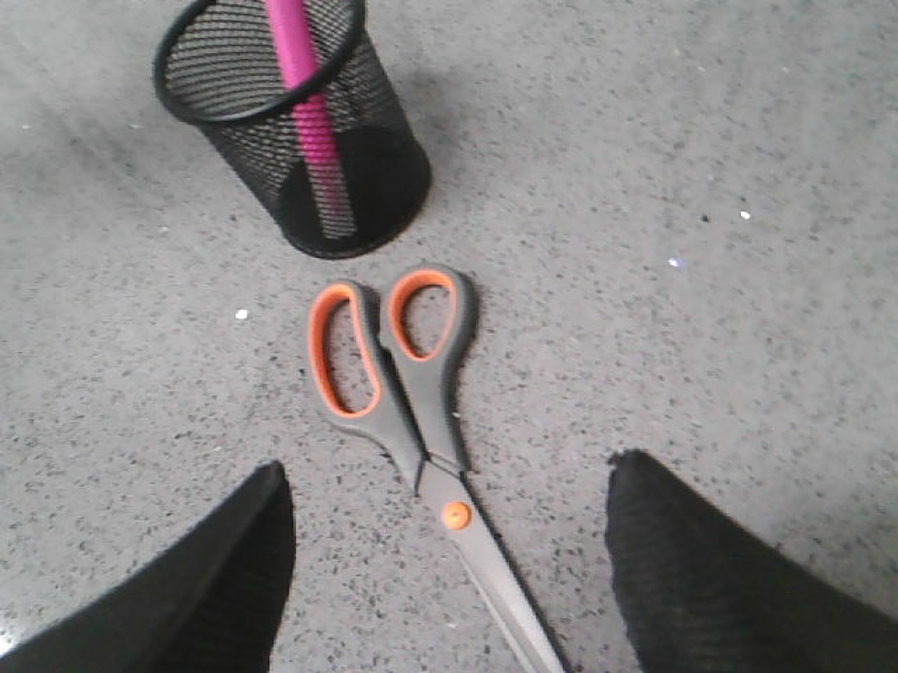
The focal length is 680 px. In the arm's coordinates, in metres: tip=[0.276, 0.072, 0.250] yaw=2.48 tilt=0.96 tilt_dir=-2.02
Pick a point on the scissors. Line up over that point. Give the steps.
Scissors: at (407, 417)
Going straight down, the gripper lands at: (584, 628)
Offset right in the picture ~ -0.058 m
Offset up in the picture ~ 0.079 m
Picture right, in the arm's axes = (cos(yaw), sin(yaw)) = (cos(2.48), sin(2.48)) = (-0.789, 0.614)
Picture up, in the arm's axes = (-sin(yaw), cos(yaw)) = (-0.614, -0.789)
Move = offset right * picture right + offset up * picture up = -0.058 * (-0.789, 0.614) + 0.079 * (-0.614, -0.789) = (-0.003, -0.098) m
Target = tip + move = (0.276, 0.072) + (-0.003, -0.098) = (0.273, -0.026) m
Length of the move = sqrt((-0.003)**2 + (-0.098)**2) = 0.098 m
Lined up already (within 0.02 m)? 0.098 >= 0.02, so no
